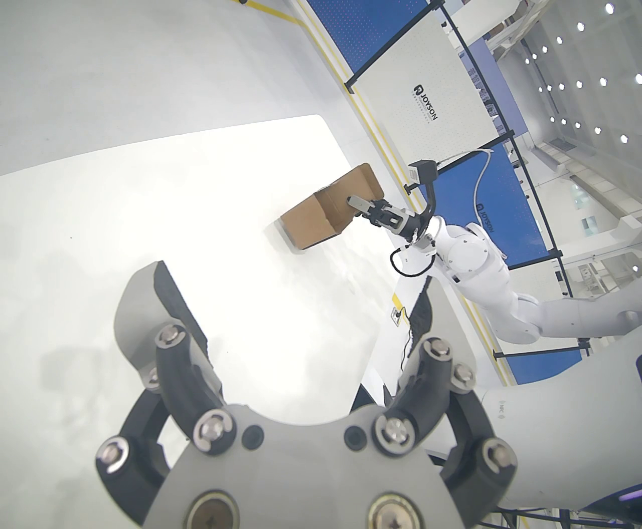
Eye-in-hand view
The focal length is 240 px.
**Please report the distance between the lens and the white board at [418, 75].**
2.41 m

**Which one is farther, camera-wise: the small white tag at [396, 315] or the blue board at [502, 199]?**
The blue board

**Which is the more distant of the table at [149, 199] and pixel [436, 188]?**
Pixel [436, 188]

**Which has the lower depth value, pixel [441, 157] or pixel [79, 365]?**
Pixel [79, 365]

